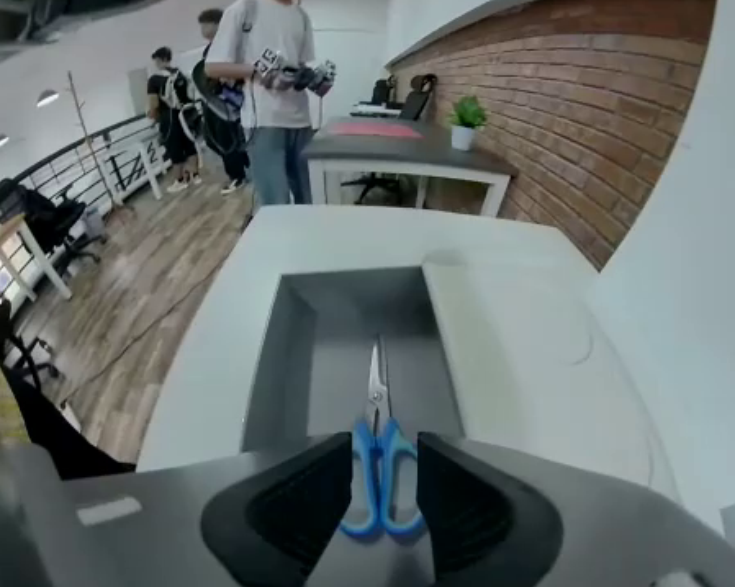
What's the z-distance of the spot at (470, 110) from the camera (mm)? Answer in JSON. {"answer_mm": 824}
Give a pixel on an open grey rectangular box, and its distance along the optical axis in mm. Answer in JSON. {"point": [285, 368], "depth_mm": 205}
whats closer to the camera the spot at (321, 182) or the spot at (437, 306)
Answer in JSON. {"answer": "spot at (437, 306)"}
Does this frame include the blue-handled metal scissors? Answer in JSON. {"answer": true}
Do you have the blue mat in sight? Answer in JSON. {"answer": false}
